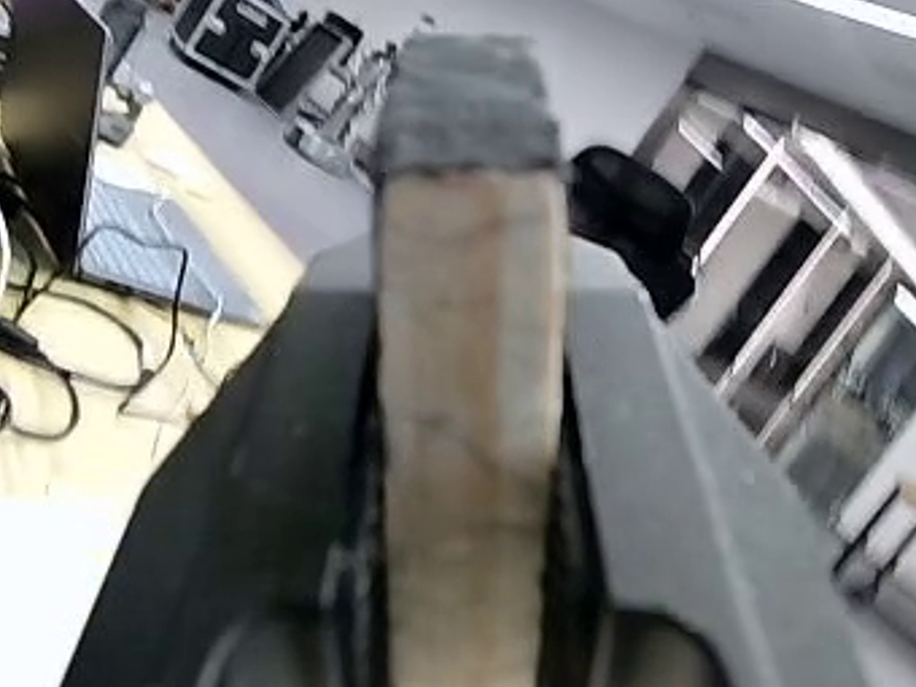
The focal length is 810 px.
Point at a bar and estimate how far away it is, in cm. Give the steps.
Location: (462, 448)
Edges: (383, 443), (559, 443)
Span in pixels = 559 - 383 = 176 px
Physical span: about 1.4 cm
Depth = focal length * physical span / span in pixels = 810 * 1.4 / 176 = 6.4 cm
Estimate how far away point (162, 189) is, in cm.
114.2
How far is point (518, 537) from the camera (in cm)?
6.8
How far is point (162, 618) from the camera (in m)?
0.06
